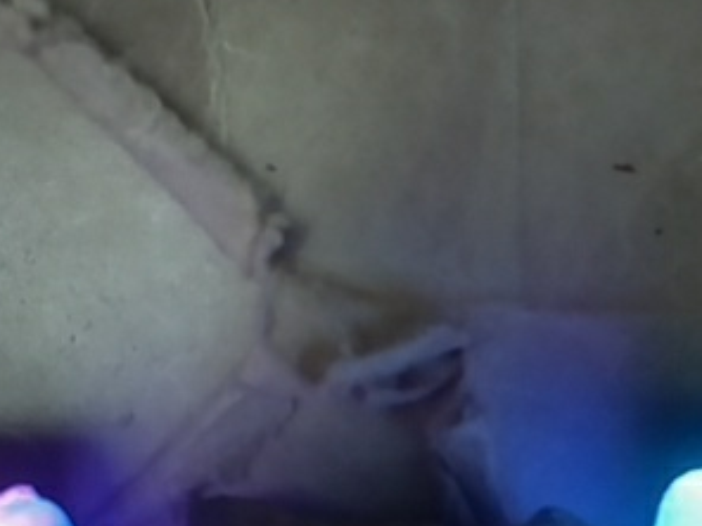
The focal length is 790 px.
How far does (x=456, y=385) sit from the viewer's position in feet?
0.221

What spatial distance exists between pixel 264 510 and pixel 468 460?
0.70 inches

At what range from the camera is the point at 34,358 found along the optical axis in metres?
0.065

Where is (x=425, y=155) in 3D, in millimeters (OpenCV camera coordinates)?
(6, -9, 67)

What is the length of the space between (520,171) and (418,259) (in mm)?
12

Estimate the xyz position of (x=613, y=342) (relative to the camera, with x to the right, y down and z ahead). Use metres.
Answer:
(0.023, 0.007, 0.069)

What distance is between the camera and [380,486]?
67 mm

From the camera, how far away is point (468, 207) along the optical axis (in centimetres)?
6.8

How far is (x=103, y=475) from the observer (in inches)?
2.60

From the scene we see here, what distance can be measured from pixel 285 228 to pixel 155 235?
0.011 meters

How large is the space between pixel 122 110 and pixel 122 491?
0.105 ft

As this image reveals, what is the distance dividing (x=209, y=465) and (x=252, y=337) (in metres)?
0.011

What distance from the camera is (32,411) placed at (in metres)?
0.065

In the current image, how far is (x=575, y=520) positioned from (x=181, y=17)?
5.4 cm

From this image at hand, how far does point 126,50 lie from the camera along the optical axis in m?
0.062

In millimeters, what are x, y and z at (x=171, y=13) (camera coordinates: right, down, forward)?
(-15, -21, 63)

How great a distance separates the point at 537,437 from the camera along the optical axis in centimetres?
6.8

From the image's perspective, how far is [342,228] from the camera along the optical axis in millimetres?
66
